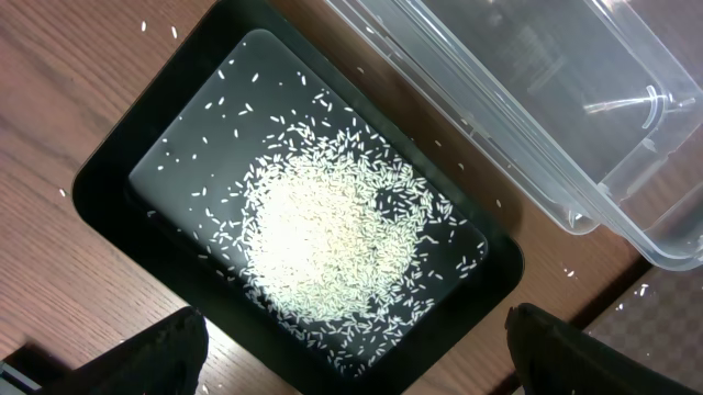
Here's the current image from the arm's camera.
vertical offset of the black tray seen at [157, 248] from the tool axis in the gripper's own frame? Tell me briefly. Move 8.1 cm down.
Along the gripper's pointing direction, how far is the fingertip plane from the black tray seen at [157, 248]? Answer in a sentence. The forward distance from the fingertips along the gripper's pointing direction to the black tray is 15.4 cm.
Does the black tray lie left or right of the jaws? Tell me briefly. The black tray lies to the gripper's left.
